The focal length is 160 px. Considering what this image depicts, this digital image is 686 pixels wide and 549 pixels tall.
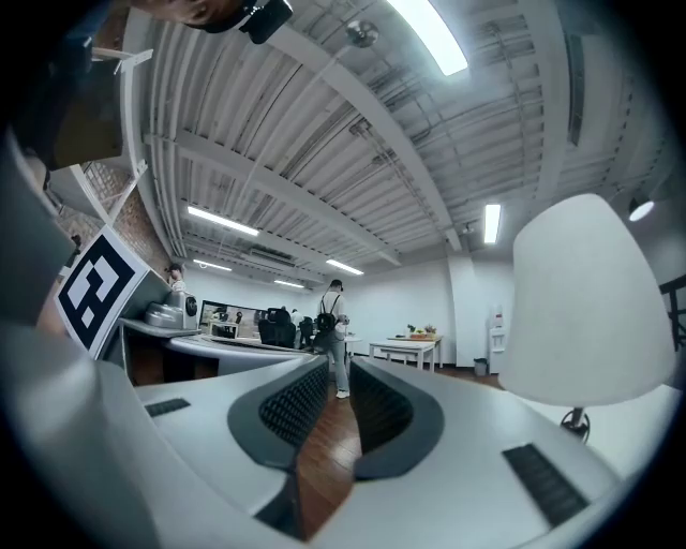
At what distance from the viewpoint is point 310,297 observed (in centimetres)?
534.2

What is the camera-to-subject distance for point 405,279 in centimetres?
376.3

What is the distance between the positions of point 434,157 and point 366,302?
3642 mm

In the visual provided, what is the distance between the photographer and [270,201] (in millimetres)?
2313

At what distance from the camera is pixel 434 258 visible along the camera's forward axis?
132.57 inches

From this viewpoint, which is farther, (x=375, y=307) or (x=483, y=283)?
(x=375, y=307)

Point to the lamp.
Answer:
[585, 300]

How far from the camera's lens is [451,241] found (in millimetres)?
2636

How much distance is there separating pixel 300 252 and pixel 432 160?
3.11 metres

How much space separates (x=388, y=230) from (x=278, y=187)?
2.09m

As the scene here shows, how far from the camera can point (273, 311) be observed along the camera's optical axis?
1.64m

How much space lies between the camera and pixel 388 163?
1.66 meters

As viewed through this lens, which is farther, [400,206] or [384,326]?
[384,326]

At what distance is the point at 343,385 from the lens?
1797 mm

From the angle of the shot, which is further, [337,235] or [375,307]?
[375,307]

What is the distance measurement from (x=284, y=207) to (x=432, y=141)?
2.28 meters

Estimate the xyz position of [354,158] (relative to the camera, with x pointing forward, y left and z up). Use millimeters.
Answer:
(1636, -130, 1347)

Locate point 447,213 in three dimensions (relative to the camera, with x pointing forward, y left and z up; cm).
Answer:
(198.8, -148.5, 86.0)
